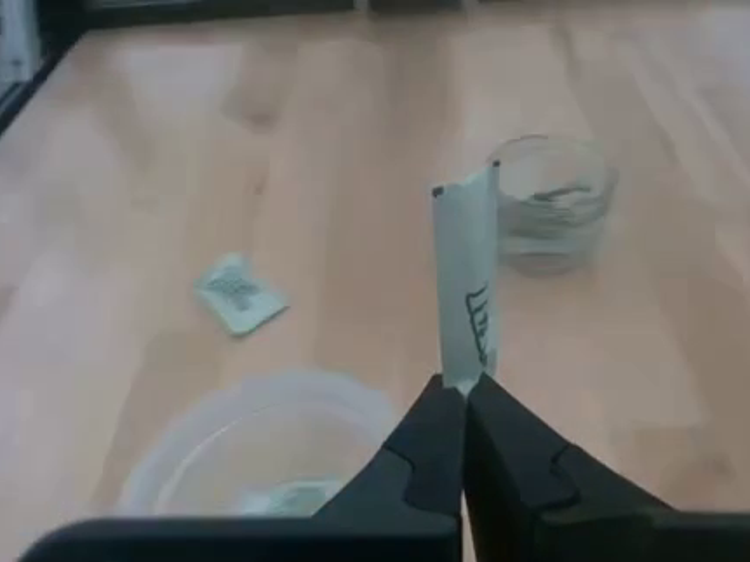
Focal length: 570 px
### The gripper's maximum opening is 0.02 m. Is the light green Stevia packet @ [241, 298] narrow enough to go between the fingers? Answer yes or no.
no

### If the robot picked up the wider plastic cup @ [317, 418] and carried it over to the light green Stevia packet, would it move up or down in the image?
up

